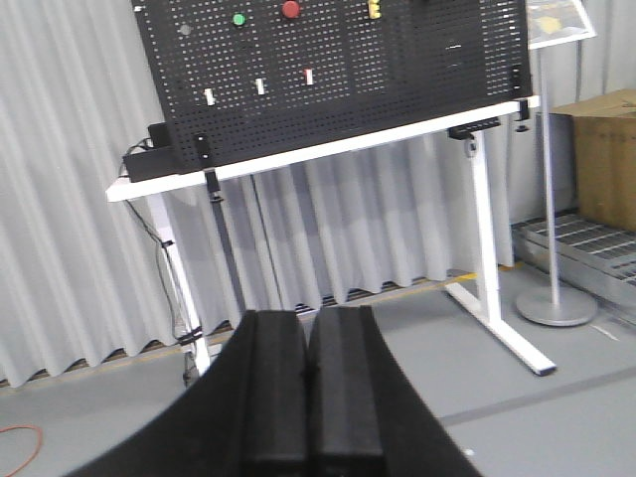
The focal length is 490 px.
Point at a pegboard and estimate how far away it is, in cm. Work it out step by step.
Location: (433, 59)
Edges: (156, 85), (530, 85)
Size in pixels = 530 − 156 = 374 px
True size ≈ 99.1 cm
Depth = focal length × true size / size in pixels = 490 × 99.1 / 374 = 129.8 cm
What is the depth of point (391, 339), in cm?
184.2
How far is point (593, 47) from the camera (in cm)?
222.5
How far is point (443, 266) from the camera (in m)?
2.208
